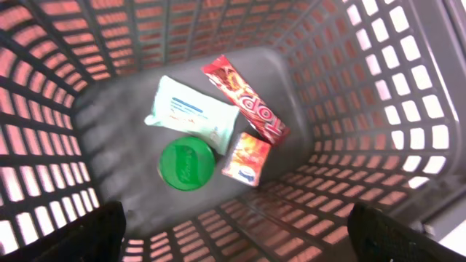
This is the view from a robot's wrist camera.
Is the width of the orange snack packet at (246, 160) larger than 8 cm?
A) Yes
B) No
B
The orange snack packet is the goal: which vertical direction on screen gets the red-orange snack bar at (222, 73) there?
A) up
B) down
B
